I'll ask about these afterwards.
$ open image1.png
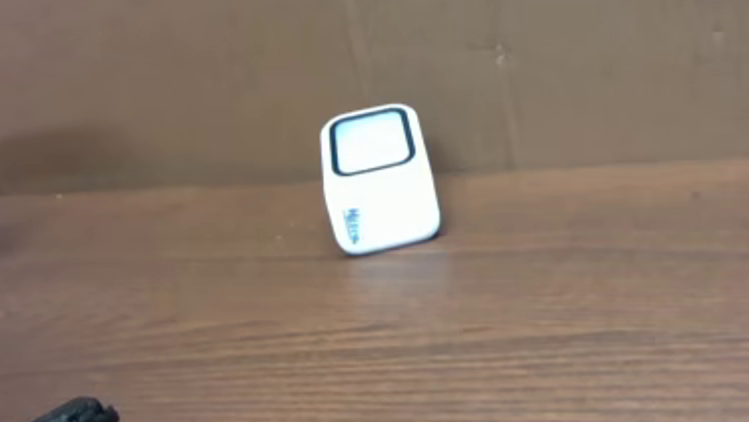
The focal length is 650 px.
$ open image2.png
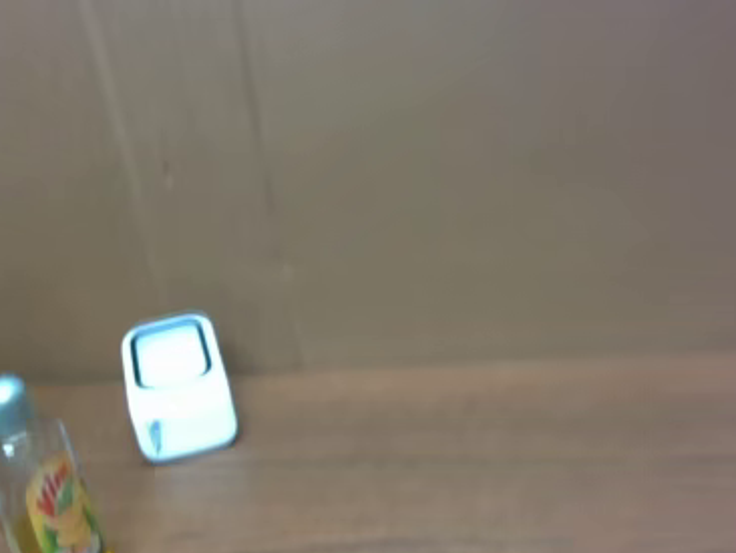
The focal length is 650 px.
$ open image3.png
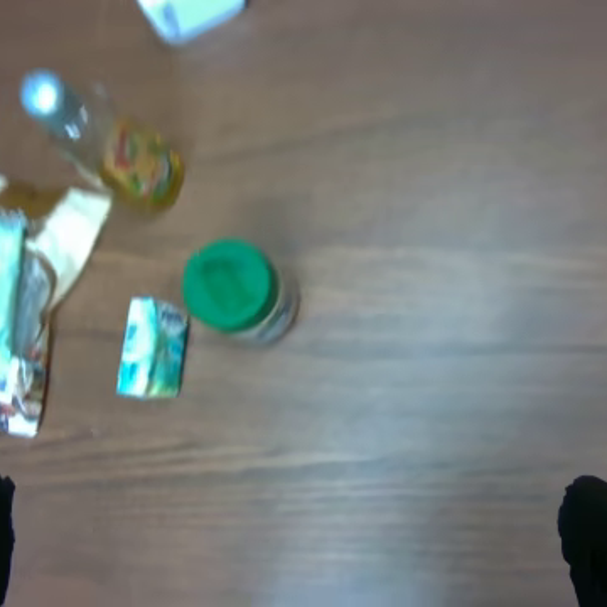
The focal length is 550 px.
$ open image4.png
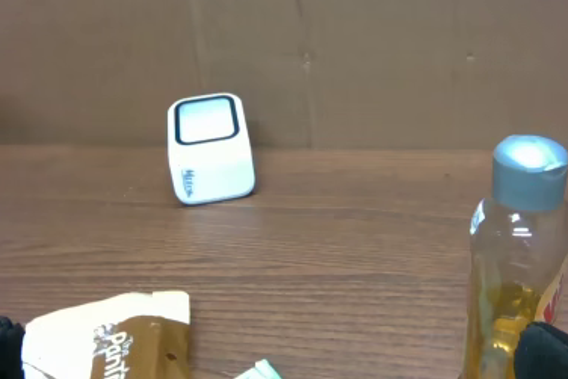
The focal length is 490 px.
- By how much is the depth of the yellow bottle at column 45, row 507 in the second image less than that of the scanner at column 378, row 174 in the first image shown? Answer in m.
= 0.121
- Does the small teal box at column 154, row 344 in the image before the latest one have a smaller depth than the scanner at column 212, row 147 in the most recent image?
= Yes
